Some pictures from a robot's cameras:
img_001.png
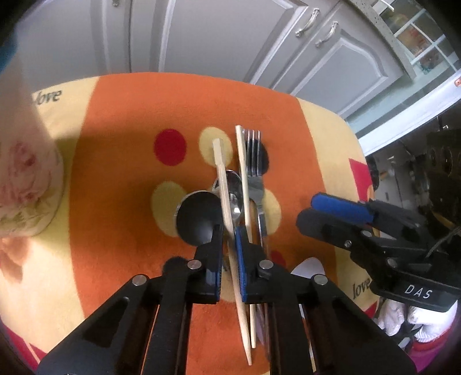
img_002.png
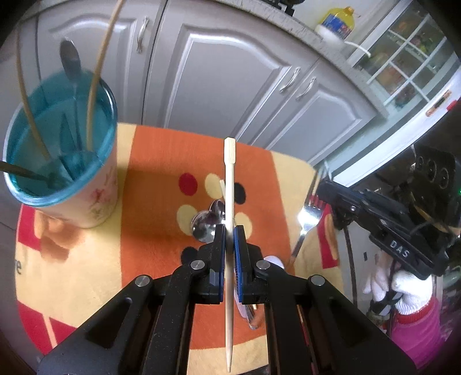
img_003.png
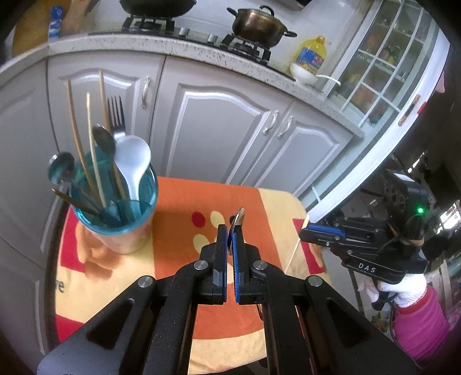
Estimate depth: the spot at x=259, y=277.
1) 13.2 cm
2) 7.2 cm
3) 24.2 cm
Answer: 2)
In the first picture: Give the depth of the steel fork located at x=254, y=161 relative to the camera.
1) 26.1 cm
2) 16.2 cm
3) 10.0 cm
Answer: 2)
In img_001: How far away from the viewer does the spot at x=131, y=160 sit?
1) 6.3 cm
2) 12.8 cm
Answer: 2)
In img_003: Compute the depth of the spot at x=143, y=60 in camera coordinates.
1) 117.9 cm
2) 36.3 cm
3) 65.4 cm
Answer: 2)
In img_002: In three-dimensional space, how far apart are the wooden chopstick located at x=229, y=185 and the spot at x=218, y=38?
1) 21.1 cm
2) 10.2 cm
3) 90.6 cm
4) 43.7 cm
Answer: 4)
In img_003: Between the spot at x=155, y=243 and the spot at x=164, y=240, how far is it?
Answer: 1.8 cm
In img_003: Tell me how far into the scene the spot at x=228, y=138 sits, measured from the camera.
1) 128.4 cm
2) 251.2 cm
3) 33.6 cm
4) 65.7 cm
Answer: 4)
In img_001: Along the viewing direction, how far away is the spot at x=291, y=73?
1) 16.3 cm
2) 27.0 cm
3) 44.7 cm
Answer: 3)
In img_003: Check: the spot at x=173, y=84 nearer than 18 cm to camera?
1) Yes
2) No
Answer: 2)
